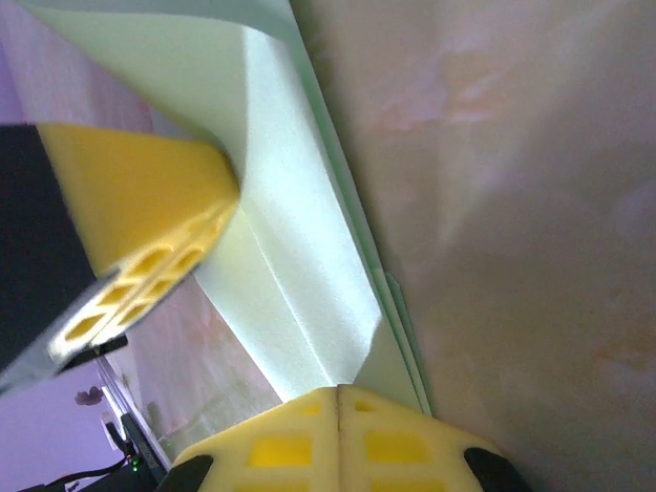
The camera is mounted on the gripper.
Question: Distance of the surface at (28, 366) from the lens in m? No need to be exact. Number only.
Answer: 0.09

Question: What distance separates the surface at (88, 225) from the camera in m? No need to be exact. Number only.
Answer: 0.08

Question: From the surface at (284, 38), how far is the surface at (214, 92) in m? No need to be exact. Number only.
Answer: 0.03

Question: closest to cam between the surface at (214, 92) and the surface at (284, 38)?
Answer: surface at (284, 38)

Question: Kindly provide the distance between the surface at (88, 225) and the surface at (28, 366). Use m. No need to be exact. Number only.
Answer: 0.04

Question: How far does the surface at (43, 98) lie from the point of view of this shot in m? No need to be exact. Number only.
Answer: 0.34

Question: How far back from the lens is the surface at (216, 84) in m? No need to be exact. Number only.
Answer: 0.09

